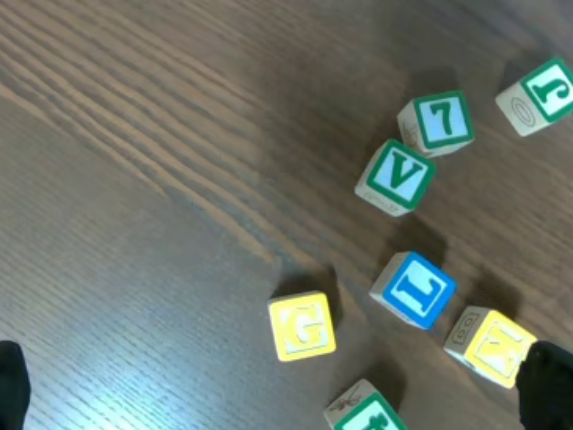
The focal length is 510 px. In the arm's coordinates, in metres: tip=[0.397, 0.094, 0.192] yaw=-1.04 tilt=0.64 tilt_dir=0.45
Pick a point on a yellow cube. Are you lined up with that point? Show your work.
Yellow cube: pixel (299, 311)
Where the gripper would land if lowered vertically: (245, 312)
Gap right in the image ≈ 0.027 m
Gap up in the image ≈ 0.003 m
Image right, in the arm's axes = (cos(yaw), sin(yaw)) = (cos(-1.04), sin(-1.04)) = (0.506, -0.862)
Image up, in the arm's axes = (-sin(yaw), cos(yaw)) = (0.862, 0.506)
Move = gap right × image right + gap up × image up = 0.027 × (0.506, -0.862) + 0.003 × (0.862, 0.506) = (0.016, -0.022) m
Goal = tip + move = (0.397, 0.094) + (0.016, -0.022) = (0.413, 0.072) m
Distance to move = √(0.016² + (-0.022)²) = 0.027 m
Lined up (within 0.02 m)? 0.027 ≥ 0.02, so no
